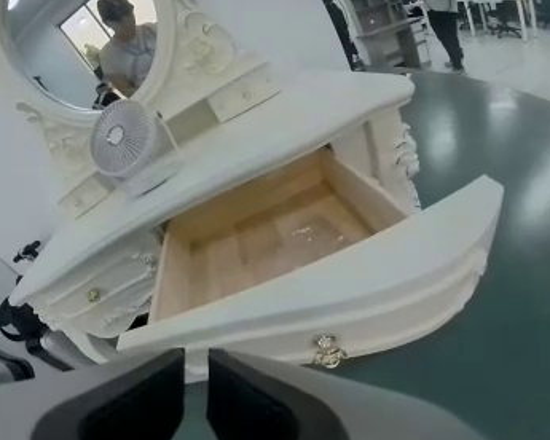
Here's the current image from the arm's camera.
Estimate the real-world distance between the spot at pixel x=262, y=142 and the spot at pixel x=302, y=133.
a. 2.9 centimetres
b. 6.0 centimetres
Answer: b
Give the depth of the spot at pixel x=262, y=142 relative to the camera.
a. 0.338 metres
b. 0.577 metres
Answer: a
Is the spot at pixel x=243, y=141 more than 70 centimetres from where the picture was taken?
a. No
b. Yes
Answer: a
